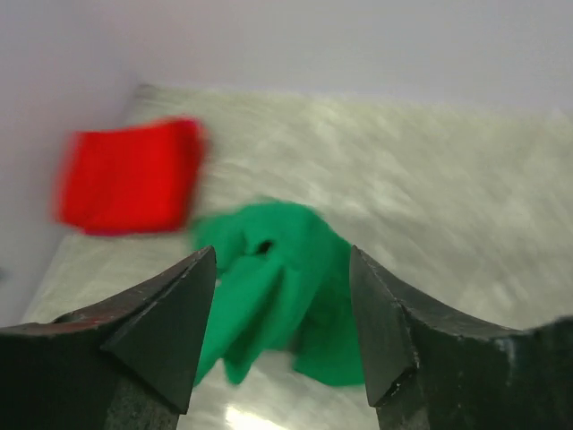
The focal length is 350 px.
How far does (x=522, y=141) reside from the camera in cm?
49.6

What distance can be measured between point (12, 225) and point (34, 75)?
0.27m

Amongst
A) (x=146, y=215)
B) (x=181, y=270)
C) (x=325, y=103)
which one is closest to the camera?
(x=181, y=270)

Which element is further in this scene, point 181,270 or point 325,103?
point 325,103

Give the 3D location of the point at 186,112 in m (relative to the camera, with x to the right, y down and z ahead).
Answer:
(-0.224, -0.211, 0.733)

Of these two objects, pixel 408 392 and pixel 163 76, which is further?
pixel 163 76

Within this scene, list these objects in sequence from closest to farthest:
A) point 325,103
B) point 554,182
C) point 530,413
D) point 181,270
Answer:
point 530,413 → point 181,270 → point 554,182 → point 325,103

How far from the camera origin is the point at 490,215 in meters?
0.47

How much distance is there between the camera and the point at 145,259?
2.011 ft

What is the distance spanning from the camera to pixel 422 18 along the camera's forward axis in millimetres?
433

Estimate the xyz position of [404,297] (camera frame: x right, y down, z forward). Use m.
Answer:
(0.029, 0.022, 0.091)

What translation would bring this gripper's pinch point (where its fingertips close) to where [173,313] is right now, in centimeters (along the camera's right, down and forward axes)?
(-2.9, 1.0, -5.0)

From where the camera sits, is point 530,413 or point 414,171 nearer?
point 530,413

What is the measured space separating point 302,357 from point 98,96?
0.66 metres

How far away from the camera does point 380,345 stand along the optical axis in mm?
96

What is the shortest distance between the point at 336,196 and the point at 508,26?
0.30 metres

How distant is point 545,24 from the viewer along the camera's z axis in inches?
15.30

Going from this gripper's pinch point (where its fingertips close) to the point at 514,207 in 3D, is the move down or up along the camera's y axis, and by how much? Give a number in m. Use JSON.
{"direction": "up", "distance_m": 0.027}

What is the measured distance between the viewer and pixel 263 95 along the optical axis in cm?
68.4

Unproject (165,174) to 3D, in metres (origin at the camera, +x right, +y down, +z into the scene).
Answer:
(-0.217, -0.066, 0.593)

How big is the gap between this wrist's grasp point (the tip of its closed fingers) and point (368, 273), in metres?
0.05

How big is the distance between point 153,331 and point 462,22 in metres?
0.48

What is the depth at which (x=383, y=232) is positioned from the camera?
50.4 centimetres

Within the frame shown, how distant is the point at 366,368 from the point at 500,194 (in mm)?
450

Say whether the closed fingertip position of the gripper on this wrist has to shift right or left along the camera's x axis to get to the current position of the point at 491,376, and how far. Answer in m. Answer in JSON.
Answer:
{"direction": "right", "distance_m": 0.032}

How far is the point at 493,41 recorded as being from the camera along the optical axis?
1.404 feet

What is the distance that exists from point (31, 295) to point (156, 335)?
2.545 feet
